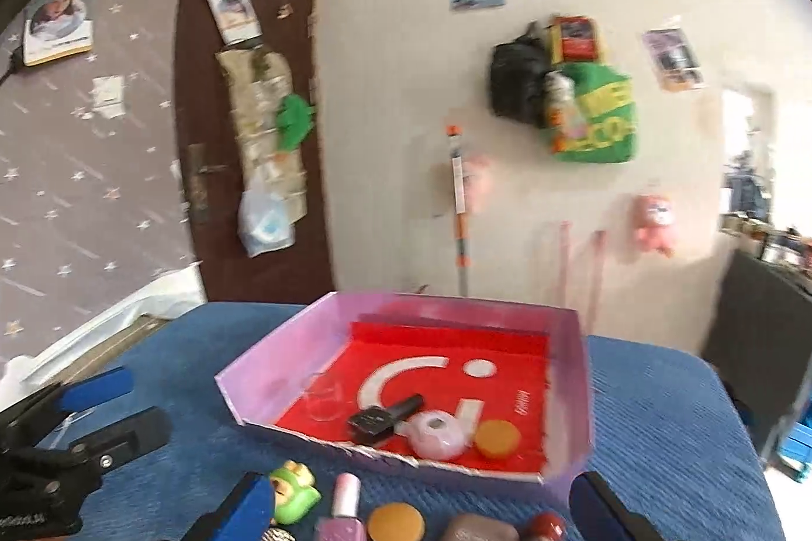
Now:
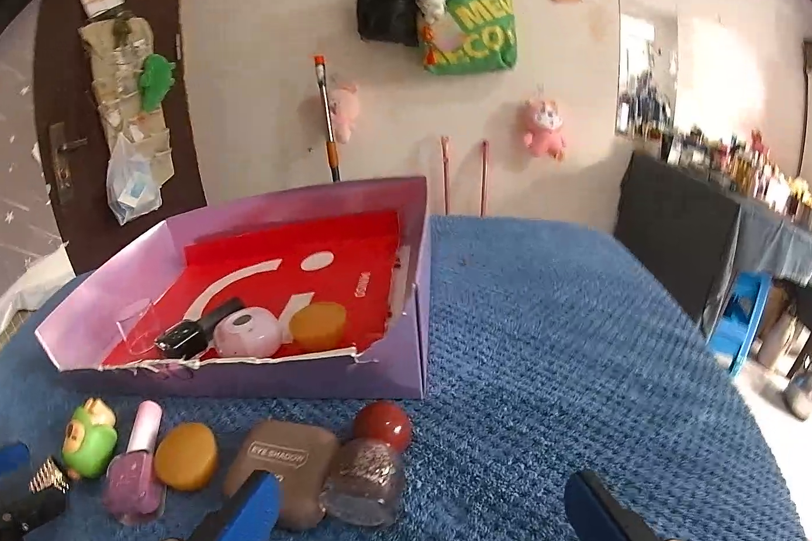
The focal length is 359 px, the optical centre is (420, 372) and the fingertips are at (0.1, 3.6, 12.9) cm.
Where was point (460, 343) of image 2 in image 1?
[594, 466]
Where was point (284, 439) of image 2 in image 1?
[482, 529]
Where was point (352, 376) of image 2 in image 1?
[527, 489]
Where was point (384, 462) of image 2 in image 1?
out of view
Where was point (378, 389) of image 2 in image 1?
[541, 499]
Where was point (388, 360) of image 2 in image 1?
[558, 483]
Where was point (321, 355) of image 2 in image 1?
[516, 476]
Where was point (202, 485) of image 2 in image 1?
out of view
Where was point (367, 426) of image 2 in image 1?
[541, 528]
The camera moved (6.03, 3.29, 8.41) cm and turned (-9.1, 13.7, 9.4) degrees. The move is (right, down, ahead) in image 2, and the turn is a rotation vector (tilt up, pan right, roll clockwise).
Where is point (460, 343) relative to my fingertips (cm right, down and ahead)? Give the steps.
Match in image 1: (594, 466)
Lens distortion: too large to triangulate
Depth ≈ 22.3 cm
Right of the camera = (x − centre x) × depth / focal length = (460 − 420) × 22.3 / 359 = 2.5 cm
Down from the camera = (y − centre y) × depth / focal length = (343 − 372) × 22.3 / 359 = -1.8 cm
Offset = (right, down, depth) − fingertips = (2.5, -1.8, 22.3) − (0.1, 3.6, 12.9) = (2.4, -5.4, 9.4) cm
Between the fingers? no
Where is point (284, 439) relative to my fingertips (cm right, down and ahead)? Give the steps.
Match in image 1: (482, 529)
Lens distortion: too large to triangulate
Depth ≈ 15.0 cm
Right of the camera ≈ -6.0 cm
Down from the camera ≈ 3.0 cm
Offset = (right, down, depth) − fingertips = (-6.0, 3.0, 15.0) − (0.1, 3.6, 12.9) = (-6.1, -0.6, 2.1) cm
Between the fingers? no
